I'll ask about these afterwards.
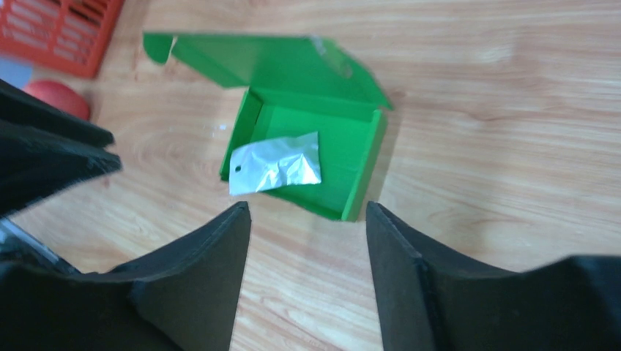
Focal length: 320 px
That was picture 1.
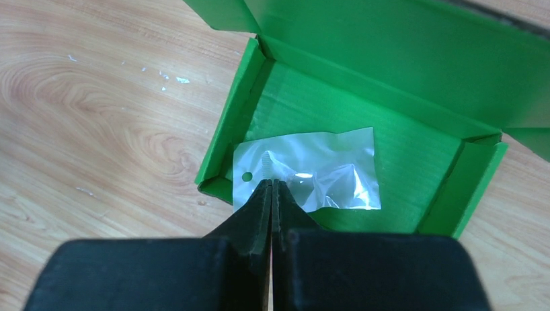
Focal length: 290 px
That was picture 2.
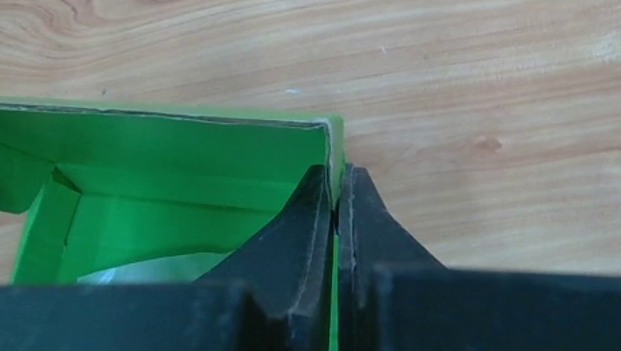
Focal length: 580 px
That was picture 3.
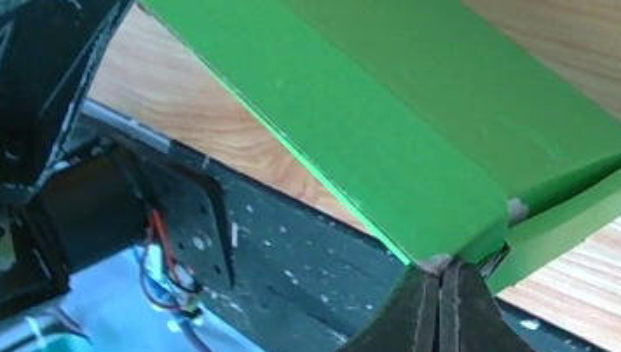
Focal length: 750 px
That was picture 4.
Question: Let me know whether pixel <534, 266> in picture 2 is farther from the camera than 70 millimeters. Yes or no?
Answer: Yes.

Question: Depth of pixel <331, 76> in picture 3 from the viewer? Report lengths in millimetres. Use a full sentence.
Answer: The image puts pixel <331, 76> in picture 3 at a depth of 238 millimeters.

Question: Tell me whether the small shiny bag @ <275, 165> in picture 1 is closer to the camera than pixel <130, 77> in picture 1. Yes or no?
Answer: Yes.

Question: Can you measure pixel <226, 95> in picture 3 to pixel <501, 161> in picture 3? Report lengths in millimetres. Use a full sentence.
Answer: The segment joining pixel <226, 95> in picture 3 and pixel <501, 161> in picture 3 has a length of 115 millimeters.

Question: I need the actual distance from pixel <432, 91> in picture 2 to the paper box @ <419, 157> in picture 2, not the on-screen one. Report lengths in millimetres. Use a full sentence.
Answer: The real-world distance between pixel <432, 91> in picture 2 and the paper box @ <419, 157> in picture 2 is approximately 52 millimeters.

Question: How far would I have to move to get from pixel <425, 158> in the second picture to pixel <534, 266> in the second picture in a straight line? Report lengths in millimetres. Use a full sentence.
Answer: Pixel <425, 158> in the second picture and pixel <534, 266> in the second picture sit about 79 millimeters from each other.

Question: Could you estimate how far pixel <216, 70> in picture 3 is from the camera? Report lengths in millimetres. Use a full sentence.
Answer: Pixel <216, 70> in picture 3 appears at a camera distance of 248 millimeters.

